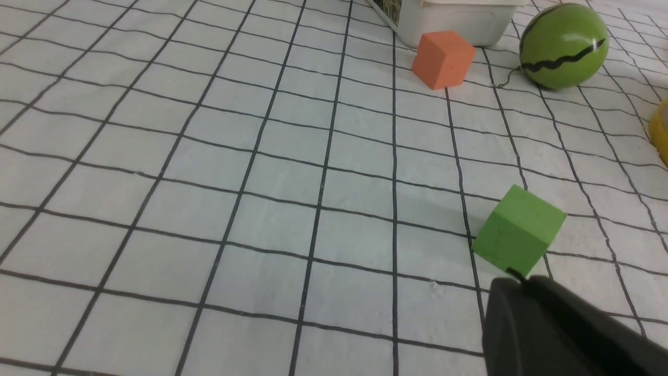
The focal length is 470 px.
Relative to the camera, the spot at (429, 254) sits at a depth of 28 centimetres.
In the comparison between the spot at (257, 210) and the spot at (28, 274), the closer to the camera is the spot at (28, 274).
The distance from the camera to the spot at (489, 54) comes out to 49 centimetres.
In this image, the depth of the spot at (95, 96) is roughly 33 centimetres.
